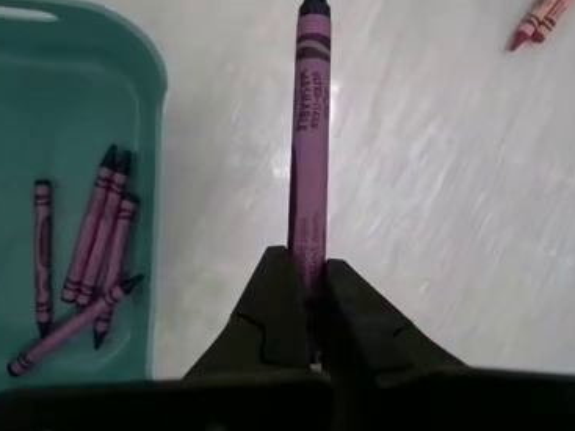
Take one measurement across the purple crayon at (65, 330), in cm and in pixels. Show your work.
Physical size ≈ 9.4 cm
Opposite edges: (9, 373), (140, 276)
Size in pixels = √((140 - 9)² + (373 - 276)²) = 163 px
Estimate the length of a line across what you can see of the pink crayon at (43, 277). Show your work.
Physical size ≈ 9.0 cm
Opposite edges: (42, 180), (45, 334)
Size in pixels = √((45 - 42)² + (334 - 180)²) = 154 px
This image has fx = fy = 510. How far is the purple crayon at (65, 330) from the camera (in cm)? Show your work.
Depth = focal length · physical size / size in pixels = 510 · 9.4 / 163 = 29.4 cm
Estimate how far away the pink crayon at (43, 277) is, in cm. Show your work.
Depth = focal length · physical size / size in pixels = 510 · 9.0 / 154 = 29.8 cm
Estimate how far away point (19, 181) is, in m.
0.278
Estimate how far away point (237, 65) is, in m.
0.292
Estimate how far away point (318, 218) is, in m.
0.103
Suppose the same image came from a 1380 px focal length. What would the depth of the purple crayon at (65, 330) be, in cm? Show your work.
Depth = focal length · physical size / size in pixels = 1380 · 9.4 / 163 = 79.6 cm
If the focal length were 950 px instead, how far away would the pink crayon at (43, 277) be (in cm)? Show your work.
Depth = focal length · physical size / size in pixels = 950 · 9.0 / 154 = 55.5 cm
